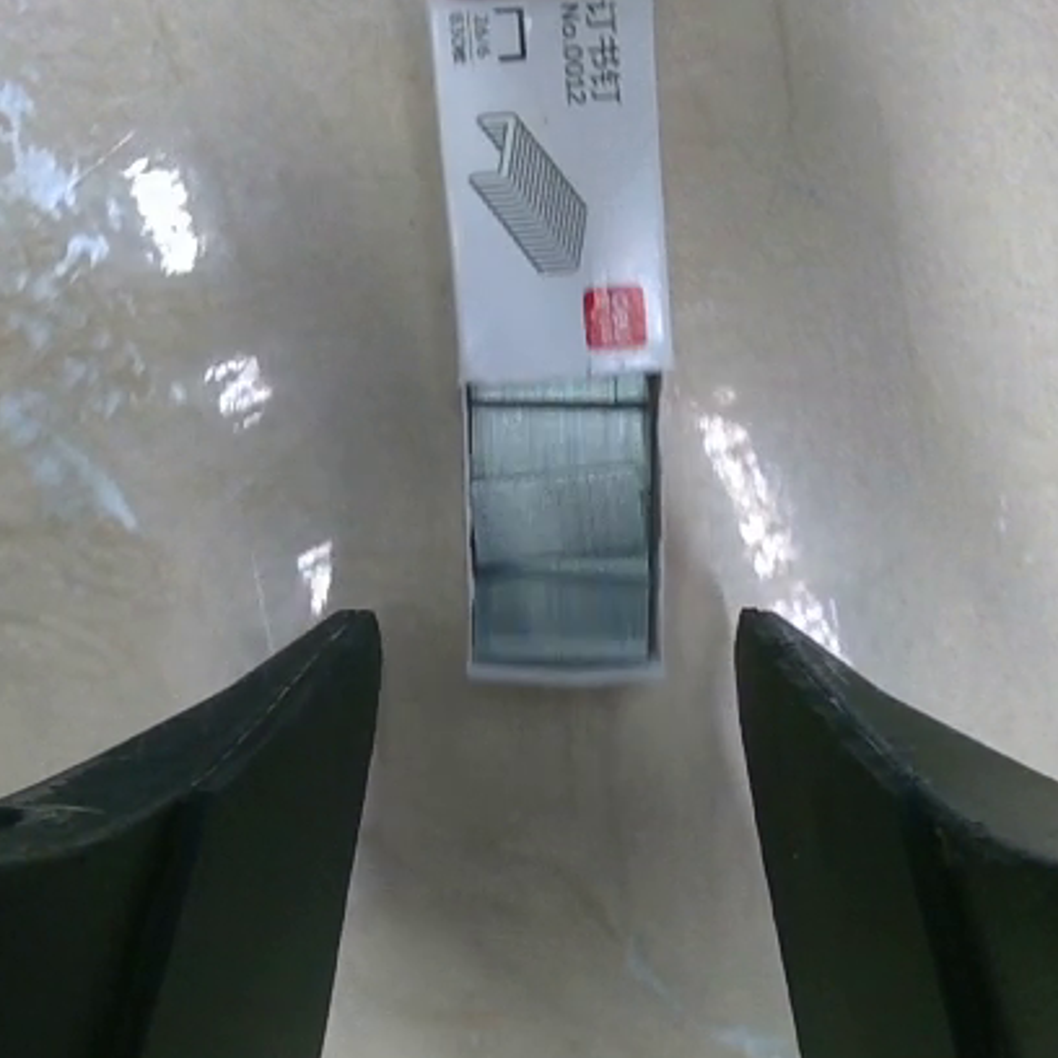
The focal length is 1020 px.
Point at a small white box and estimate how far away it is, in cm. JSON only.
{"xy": [548, 105], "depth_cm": 15.6}
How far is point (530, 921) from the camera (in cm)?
16.5
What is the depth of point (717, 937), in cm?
16.7
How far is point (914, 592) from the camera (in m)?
0.16
